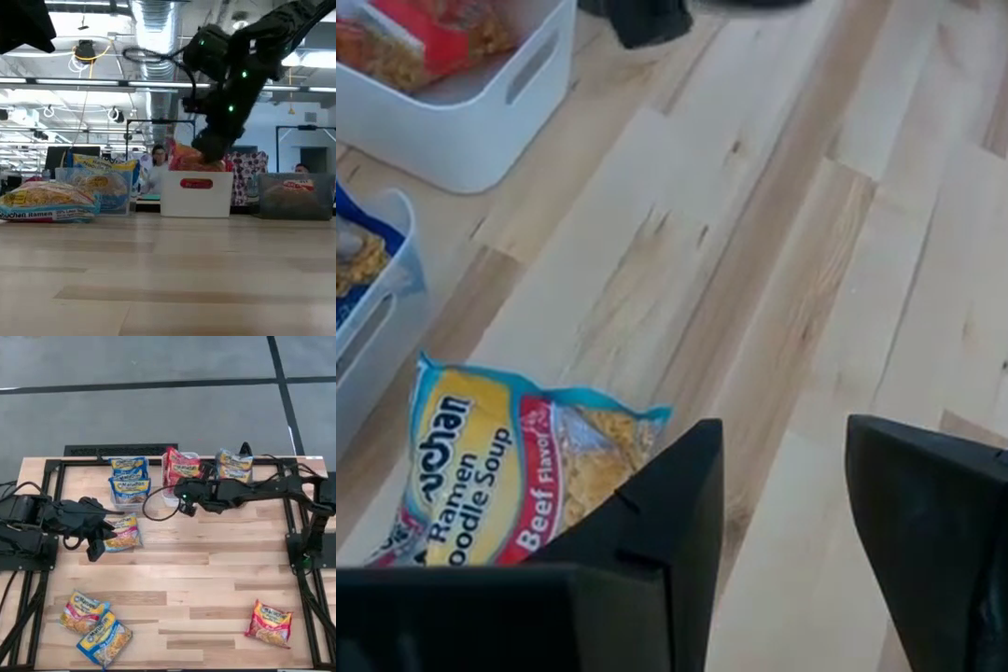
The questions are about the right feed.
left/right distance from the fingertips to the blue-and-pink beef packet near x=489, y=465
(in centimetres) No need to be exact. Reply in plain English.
To line the gripper up with the blue-and-pink beef packet near x=489, y=465, it needs to move 11cm to the left.
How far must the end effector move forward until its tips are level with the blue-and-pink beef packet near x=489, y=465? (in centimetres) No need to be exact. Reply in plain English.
The fingertips would draw even with the blue-and-pink beef packet near x=489, y=465 after a forward move of 13cm.
